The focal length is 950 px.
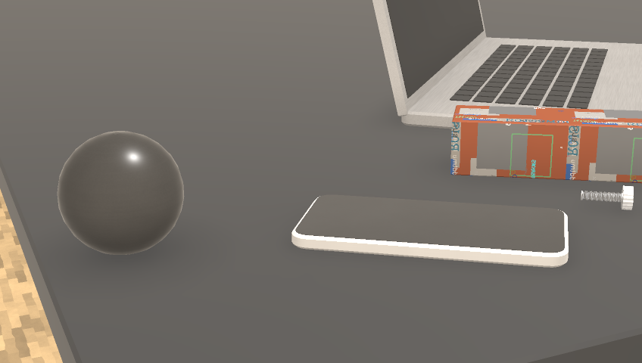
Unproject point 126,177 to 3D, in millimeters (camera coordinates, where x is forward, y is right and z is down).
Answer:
(481, -98, -2)

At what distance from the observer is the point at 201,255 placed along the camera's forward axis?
51.4cm

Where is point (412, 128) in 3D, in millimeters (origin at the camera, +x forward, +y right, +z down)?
(755, 73, -42)

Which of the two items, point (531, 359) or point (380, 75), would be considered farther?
point (380, 75)

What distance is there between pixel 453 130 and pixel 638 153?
0.119 m

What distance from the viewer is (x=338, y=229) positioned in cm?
52.5

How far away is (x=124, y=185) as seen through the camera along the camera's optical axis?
0.480 m

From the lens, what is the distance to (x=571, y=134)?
0.615 metres

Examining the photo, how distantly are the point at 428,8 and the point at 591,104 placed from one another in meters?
0.177

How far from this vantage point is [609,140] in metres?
0.612

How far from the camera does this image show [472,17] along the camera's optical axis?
40.25 inches

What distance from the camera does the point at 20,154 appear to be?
70.2cm

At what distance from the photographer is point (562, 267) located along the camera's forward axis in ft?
1.612

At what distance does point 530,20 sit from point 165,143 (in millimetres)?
695

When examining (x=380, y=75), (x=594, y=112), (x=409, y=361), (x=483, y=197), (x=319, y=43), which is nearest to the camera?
(x=409, y=361)

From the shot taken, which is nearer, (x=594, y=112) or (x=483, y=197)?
(x=483, y=197)

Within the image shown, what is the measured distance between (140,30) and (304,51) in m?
0.273
